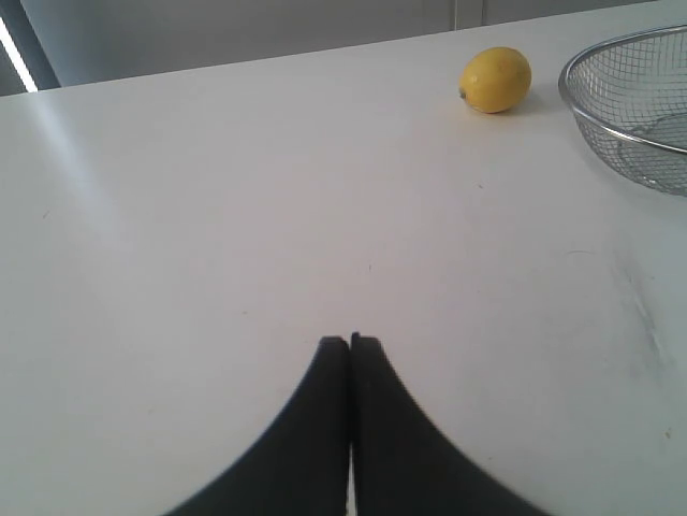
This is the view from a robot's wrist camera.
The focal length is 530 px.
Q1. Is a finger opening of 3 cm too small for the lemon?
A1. Yes.

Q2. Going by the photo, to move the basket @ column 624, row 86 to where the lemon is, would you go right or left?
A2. Left.

